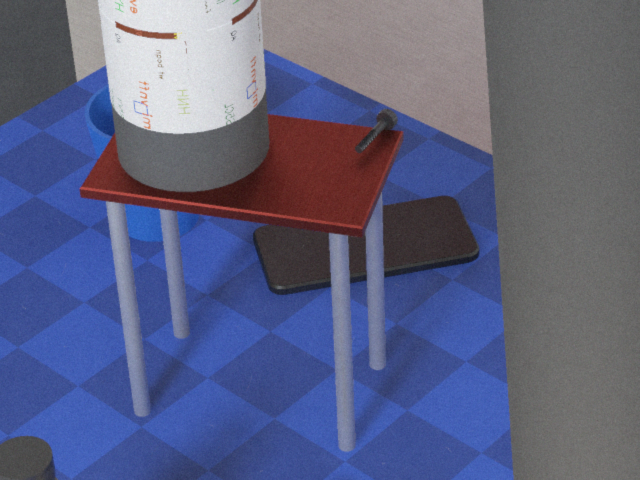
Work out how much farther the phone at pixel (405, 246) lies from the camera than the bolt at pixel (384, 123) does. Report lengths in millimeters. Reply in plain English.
Just about 195 millimeters.
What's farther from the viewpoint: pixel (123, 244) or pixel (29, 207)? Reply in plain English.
Pixel (29, 207), it's more distant.
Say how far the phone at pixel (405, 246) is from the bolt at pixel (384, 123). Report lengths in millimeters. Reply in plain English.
209 millimeters or so.
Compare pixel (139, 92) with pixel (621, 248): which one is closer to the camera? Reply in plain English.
The nearer one is pixel (621, 248).
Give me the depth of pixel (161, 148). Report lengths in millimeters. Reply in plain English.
It's about 1045 millimeters away.
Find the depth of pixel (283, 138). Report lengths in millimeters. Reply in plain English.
The camera is 1098 millimeters from pixel (283, 138).
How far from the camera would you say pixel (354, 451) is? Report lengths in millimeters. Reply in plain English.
1146 millimeters, roughly.
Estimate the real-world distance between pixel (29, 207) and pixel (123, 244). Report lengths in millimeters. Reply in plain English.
Just about 277 millimeters.
